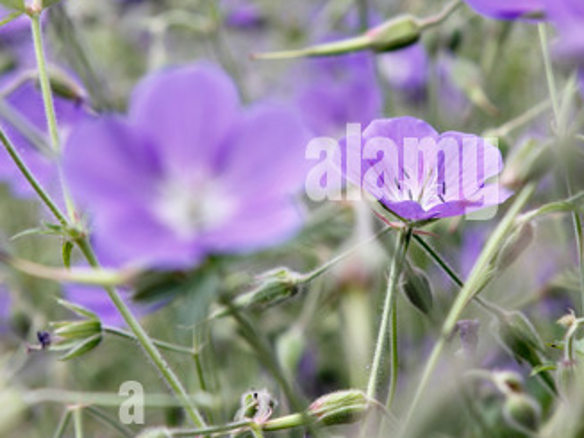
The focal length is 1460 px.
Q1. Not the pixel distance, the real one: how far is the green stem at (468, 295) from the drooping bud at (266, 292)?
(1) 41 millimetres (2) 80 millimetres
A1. (1)

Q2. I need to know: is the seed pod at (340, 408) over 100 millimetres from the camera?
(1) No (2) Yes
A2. (2)

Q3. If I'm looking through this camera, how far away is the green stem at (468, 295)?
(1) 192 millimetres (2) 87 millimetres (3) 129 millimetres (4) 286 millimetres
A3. (4)

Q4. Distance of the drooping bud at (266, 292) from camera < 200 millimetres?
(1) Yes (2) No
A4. (2)

